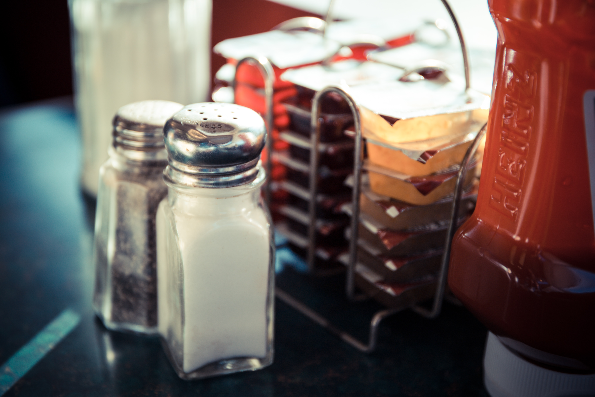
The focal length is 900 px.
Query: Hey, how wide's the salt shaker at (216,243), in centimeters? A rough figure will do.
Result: 4 cm
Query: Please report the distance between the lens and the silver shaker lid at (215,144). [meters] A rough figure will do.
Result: 0.31 m
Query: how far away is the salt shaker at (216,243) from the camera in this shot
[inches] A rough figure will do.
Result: 13 in
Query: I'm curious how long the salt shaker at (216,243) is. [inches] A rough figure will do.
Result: 4 in
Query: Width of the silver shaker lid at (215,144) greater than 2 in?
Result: No
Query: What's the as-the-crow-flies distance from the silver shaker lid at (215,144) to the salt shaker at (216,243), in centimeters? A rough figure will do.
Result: 4 cm
